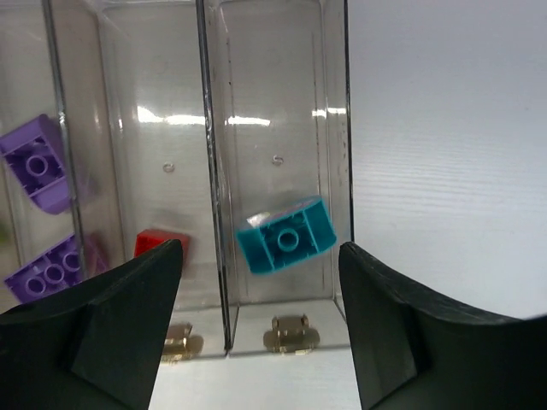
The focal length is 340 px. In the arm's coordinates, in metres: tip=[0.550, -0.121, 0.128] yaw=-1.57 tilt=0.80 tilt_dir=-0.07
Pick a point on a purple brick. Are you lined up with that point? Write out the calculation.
Purple brick: at (31, 149)
Where the gripper would land if lowered straight down: (253, 228)
Error right in the picture ≈ -0.145 m
Error up in the picture ≈ 0.049 m
Picture right, in the arm's axes = (cos(yaw), sin(yaw)) = (cos(-1.57), sin(-1.57)) = (0.001, -1.000)
Picture up, in the arm's axes = (-sin(yaw), cos(yaw)) = (1.000, 0.001)
Move = error right * picture right + error up * picture up = -0.145 * (0.001, -1.000) + 0.049 * (1.000, 0.001) = (0.049, 0.145) m
Goal = tip + move = (0.550, -0.121) + (0.049, 0.145) = (0.599, 0.024) m
Length of the move = sqrt(0.049^2 + 0.145^2) = 0.153 m
Lined up (within 0.02 m)? 0.153 >= 0.02, so no
